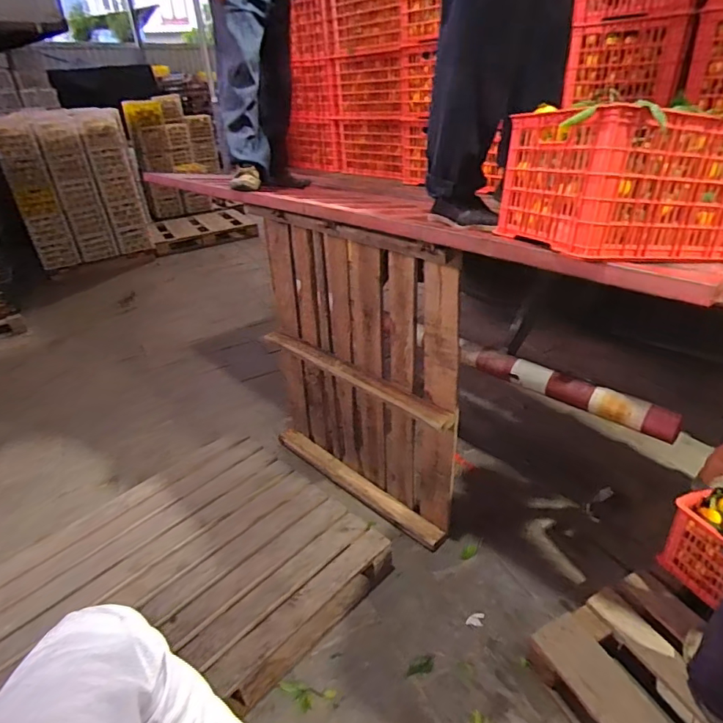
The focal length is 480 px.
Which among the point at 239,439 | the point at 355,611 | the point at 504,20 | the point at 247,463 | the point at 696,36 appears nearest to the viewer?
the point at 504,20

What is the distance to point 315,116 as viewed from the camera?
2548mm

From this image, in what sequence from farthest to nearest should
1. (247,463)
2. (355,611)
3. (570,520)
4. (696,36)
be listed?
(247,463) > (570,520) > (355,611) > (696,36)

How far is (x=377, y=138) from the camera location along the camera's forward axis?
7.348ft

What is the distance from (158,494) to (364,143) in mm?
1857

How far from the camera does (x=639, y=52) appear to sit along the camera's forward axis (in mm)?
1346

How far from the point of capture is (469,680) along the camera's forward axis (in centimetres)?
142.7

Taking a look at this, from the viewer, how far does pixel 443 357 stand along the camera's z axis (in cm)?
151.6

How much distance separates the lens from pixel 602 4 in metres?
1.36

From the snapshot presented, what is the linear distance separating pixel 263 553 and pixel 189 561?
0.27 metres

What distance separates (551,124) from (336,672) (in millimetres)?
1602

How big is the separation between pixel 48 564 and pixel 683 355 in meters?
2.75

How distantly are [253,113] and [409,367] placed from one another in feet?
3.69

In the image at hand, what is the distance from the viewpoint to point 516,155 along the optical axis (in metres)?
1.08

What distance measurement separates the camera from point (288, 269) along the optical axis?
2004 millimetres

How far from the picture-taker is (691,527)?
1.40 meters

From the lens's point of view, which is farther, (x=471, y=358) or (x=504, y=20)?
(x=471, y=358)

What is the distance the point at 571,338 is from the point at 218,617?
1868mm

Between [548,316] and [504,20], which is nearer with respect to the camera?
[504,20]

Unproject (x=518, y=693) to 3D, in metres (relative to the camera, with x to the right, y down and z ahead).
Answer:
(0.456, 0.963, 1.387)

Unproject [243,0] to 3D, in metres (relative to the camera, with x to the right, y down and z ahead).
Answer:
(-0.408, -1.243, 1.645)

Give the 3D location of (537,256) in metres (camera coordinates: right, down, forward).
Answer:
(0.368, -0.220, 1.001)

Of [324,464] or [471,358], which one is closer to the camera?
[471,358]
